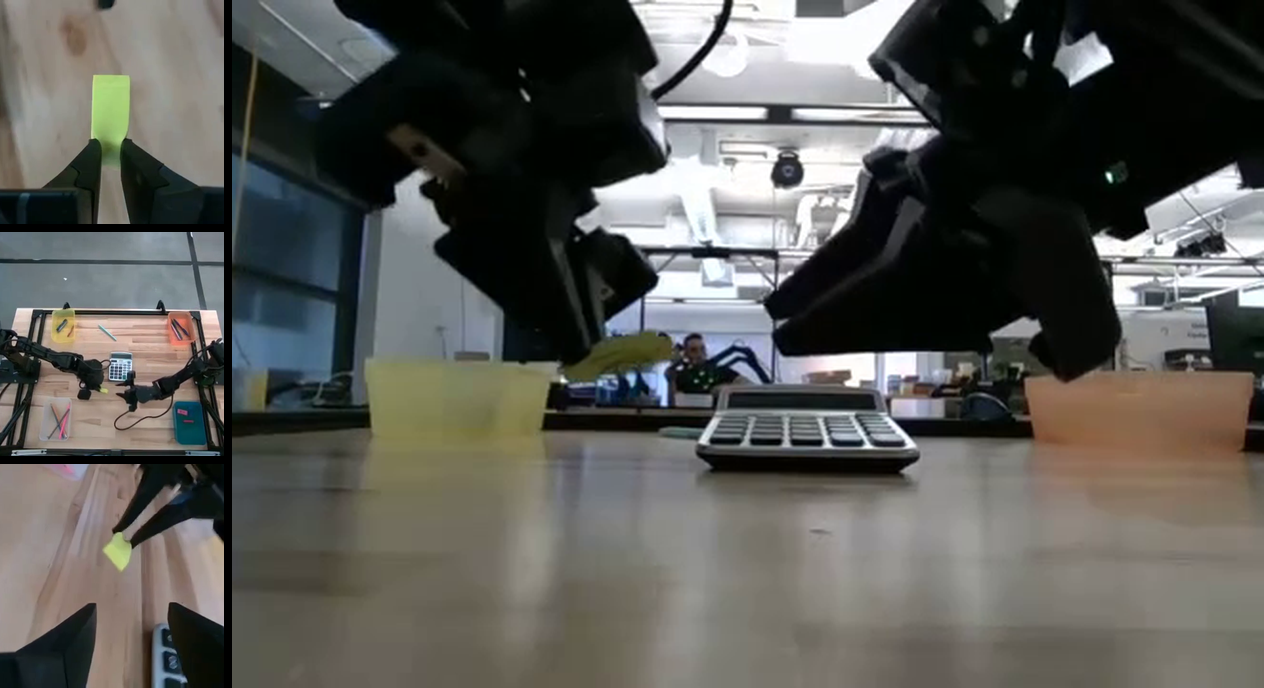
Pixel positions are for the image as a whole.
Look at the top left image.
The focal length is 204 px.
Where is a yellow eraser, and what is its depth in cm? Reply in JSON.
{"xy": [110, 110], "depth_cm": 10.3}
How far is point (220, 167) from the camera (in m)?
0.176
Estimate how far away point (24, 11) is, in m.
0.174
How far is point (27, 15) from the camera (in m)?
0.174
